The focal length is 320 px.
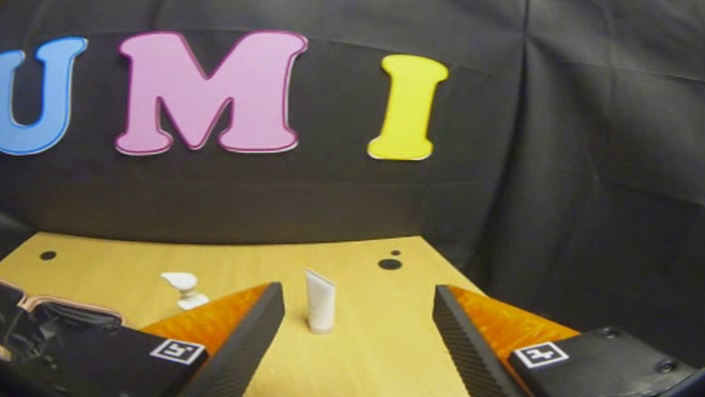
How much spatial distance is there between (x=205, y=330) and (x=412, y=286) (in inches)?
24.82

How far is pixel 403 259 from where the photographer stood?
0.80 metres

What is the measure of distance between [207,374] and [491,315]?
0.11 metres

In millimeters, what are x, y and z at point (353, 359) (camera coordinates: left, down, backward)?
(0, 298, -449)

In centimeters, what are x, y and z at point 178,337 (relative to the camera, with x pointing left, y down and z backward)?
(6.4, 6.0, -9.3)

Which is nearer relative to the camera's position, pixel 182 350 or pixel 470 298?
pixel 182 350

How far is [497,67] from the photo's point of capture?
79.0 cm

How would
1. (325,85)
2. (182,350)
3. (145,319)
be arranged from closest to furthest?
(182,350) → (145,319) → (325,85)

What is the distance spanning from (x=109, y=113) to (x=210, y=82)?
24.1 centimetres

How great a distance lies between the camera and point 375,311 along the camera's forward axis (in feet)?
1.93

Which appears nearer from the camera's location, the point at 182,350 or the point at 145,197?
the point at 182,350

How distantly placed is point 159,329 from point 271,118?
23.83 inches

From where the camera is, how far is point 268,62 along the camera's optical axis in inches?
23.39

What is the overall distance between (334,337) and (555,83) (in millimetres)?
937

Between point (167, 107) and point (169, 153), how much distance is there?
114 mm

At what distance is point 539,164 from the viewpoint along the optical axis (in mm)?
792

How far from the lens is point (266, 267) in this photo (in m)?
0.72

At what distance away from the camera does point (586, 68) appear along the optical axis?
63.9 cm

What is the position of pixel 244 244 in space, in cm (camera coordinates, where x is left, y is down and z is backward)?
(28.6, 14.1, -78.7)

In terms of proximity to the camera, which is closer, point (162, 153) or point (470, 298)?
point (470, 298)

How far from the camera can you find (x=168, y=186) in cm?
60.9

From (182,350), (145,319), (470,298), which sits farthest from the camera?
(145,319)

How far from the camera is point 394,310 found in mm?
589
